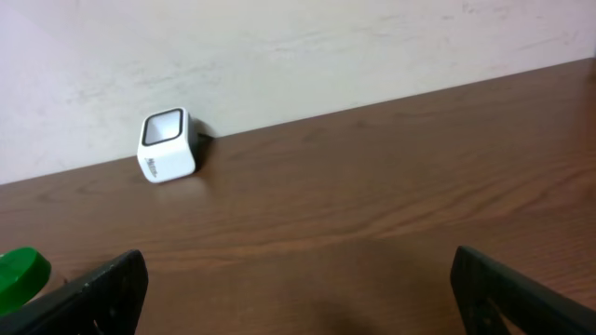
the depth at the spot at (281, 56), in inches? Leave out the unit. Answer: 20.9
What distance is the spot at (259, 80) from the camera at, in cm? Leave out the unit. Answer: 55.3
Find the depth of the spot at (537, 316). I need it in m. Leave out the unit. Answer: 0.063
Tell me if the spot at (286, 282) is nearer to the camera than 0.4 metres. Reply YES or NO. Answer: YES
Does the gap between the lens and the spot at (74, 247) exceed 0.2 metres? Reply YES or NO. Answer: YES
